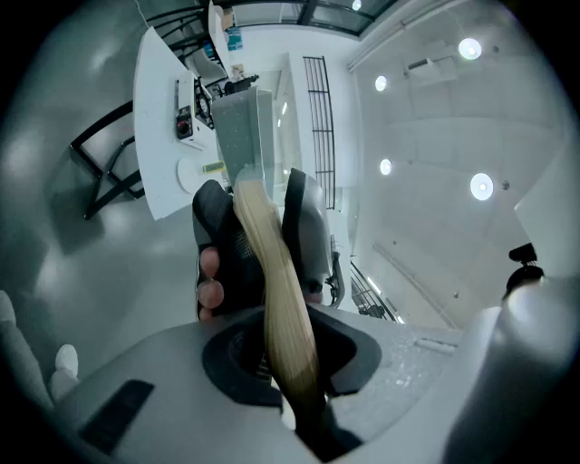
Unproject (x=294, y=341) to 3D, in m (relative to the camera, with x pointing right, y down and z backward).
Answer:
(0.003, 0.061, -0.065)

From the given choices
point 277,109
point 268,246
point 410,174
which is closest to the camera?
point 268,246

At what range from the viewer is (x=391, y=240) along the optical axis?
15.238ft

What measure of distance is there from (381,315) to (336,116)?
21.793 ft

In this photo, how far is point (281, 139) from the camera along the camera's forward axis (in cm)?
500.5

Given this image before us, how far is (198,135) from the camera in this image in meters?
0.453

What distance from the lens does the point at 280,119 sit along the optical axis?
15.039 feet

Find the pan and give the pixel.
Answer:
(240, 126)

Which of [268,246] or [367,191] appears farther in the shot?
[367,191]

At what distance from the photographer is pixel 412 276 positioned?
151.12 inches

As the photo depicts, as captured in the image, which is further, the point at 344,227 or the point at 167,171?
the point at 344,227

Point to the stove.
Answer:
[184, 112]

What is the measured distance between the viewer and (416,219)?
3490 mm

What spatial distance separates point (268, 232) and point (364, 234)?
6.661 metres

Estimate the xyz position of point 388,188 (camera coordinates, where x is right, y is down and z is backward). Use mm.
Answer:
(3621, -1596, -4231)

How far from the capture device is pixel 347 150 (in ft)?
15.043

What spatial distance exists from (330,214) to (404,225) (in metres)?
2.716

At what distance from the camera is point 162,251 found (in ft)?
1.026

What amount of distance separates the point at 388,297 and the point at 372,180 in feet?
16.541
